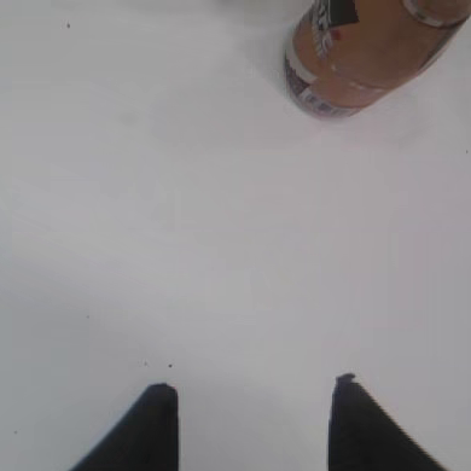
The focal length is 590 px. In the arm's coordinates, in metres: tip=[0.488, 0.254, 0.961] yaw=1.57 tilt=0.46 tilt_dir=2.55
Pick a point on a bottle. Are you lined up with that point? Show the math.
Bottle: at (353, 51)
Where the gripper would land: (151, 335)
Offset right in the picture: about 0.076 m
Offset up in the picture: about 0.126 m
Picture right, in the arm's axes = (cos(yaw), sin(yaw)) = (cos(1.57), sin(1.57)) = (0.001, 1.000)
Picture up, in the arm's axes = (-sin(yaw), cos(yaw)) = (-1.000, 0.001)
Move = offset right * picture right + offset up * picture up = 0.076 * (0.001, 1.000) + 0.126 * (-1.000, 0.001) = (-0.126, 0.076) m
Goal = tip + move = (0.488, 0.254) + (-0.126, 0.076) = (0.362, 0.330) m
Length of the move = sqrt((-0.126)^2 + 0.076^2) = 0.147 m
Lined up (within 0.02 m)? 0.147 >= 0.02, so no
